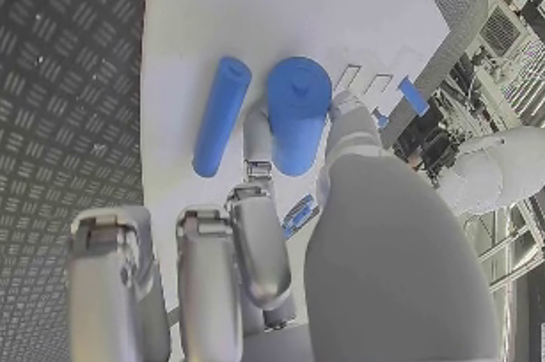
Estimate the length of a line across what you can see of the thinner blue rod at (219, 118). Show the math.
True span ≈ 5.0 cm
Opposite edges: (203, 176), (237, 60)
Span in pixels = √((237 − 203)² + (176 − 60)²) = 121 px
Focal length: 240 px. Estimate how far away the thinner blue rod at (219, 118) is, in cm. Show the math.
Distance from the camera = focal length × true span / span in pixels = 240 × 5.0 / 121 = 9.9 cm
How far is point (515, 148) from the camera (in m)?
0.313
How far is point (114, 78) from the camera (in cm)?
6.7
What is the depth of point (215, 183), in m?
0.160
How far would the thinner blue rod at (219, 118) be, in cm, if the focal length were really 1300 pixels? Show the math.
Distance from the camera = focal length × true span / span in pixels = 1300 × 5.0 / 121 = 53.7 cm
